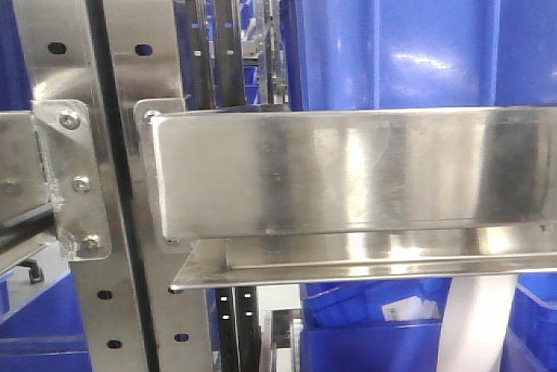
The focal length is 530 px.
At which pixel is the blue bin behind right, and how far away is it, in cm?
(543, 311), 103.7 cm
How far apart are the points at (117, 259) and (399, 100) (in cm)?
27.0
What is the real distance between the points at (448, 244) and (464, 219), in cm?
3.7
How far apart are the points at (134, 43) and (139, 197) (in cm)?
11.7
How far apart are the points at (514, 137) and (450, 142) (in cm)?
3.8
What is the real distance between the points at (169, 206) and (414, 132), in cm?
14.4
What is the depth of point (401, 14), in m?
0.30
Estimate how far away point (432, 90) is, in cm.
30.9
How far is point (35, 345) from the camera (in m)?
0.91
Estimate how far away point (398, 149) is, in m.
0.30
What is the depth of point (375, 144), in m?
0.30
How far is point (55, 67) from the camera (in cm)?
38.4
